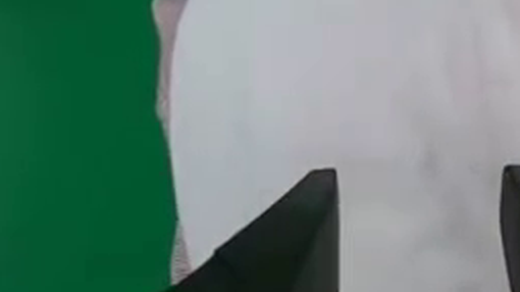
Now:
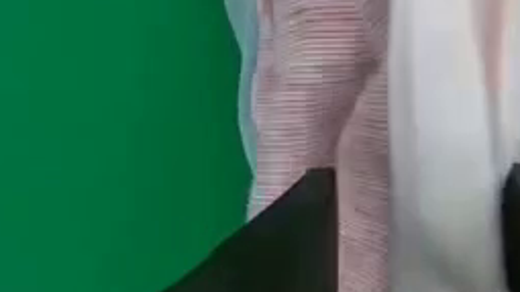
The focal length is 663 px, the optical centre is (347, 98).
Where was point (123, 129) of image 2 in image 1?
[146, 270]
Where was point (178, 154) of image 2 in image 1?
hidden
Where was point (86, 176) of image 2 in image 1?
out of view
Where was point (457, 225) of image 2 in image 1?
out of view
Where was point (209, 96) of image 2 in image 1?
hidden
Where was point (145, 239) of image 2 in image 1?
out of view
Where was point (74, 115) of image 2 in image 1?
[109, 263]
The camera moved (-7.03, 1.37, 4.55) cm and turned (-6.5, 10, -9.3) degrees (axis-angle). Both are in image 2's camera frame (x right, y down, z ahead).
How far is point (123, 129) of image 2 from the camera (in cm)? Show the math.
In image 1: (146, 270)
Lens distortion: small
Corrected for the turn = (146, 270) rotated by (6.5, -10, 9.3) degrees = (-4, 156)
Disparity in x = -4 - 123 = -127 px
Pixels from centre = -4 - 347 = -351 px
Depth = (focal length · move right - pixels from centre · move ahead) / disparity = (663 · (-7.03) - (-351) · 4.55) / (-127) = (-4660.89 - (-1597.05)) / (-127) = -3063.84 / (-127) = 24.1 cm
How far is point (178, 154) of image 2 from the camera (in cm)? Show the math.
In image 1: hidden, so can't triangulate
Estimated depth ≈ 24.3 cm
